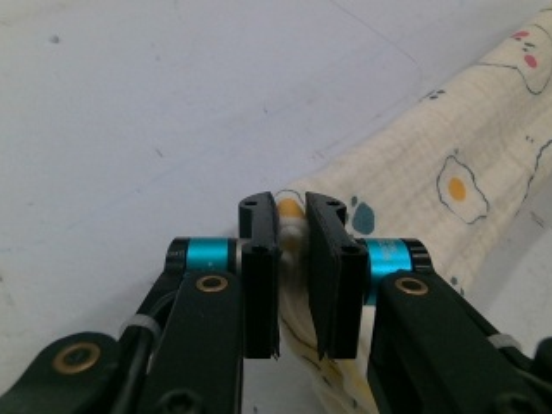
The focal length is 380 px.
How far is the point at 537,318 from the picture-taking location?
0.577ft

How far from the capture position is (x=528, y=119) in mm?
203

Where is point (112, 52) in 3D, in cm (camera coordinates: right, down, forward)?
(-9.5, -8.9, 21.0)

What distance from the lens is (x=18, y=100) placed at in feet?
0.582

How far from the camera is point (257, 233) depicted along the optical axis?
0.085 m

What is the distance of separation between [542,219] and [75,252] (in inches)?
9.21

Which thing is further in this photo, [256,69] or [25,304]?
[256,69]

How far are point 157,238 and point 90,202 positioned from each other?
0.112 feet

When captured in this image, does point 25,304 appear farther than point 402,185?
No

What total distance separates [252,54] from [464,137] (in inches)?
5.25

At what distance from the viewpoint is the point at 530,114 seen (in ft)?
0.668

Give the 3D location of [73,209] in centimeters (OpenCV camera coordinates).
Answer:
(-8.6, 0.1, 15.4)

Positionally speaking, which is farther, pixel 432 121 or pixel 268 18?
pixel 268 18

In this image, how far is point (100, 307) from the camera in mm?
135

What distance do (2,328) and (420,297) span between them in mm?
136

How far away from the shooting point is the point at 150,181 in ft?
0.555

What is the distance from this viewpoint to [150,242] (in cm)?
15.4

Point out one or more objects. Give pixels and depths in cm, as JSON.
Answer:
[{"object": "cloth", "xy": [439, 185], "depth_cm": 16.8}]
